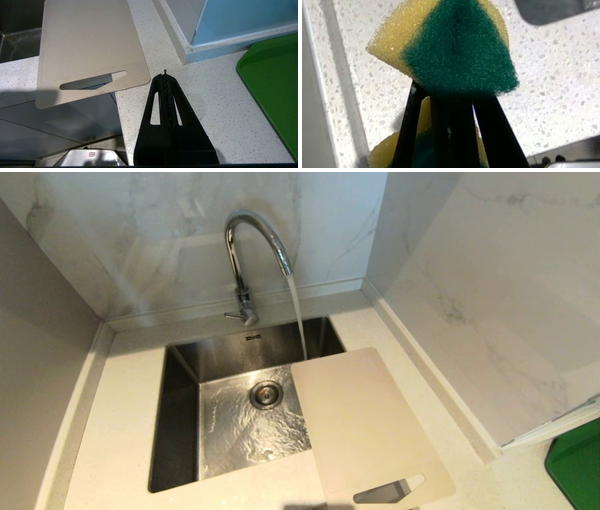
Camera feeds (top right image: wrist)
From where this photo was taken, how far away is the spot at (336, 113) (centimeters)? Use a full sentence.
In camera coordinates, the spot at (336, 113) has a depth of 27.7 centimeters.
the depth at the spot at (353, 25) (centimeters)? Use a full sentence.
The camera is separated from the spot at (353, 25) by 31.4 centimeters.
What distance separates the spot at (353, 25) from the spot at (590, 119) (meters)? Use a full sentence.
Going straight from the spot at (353, 25) to the spot at (590, 119) covers 0.210 meters.
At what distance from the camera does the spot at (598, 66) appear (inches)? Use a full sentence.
In this image, the depth of the spot at (598, 66) is roughly 11.8 inches.
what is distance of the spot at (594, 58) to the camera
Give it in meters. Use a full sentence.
The z-distance from the camera to the spot at (594, 58) is 0.300 meters.
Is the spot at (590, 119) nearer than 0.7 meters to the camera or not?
Yes.
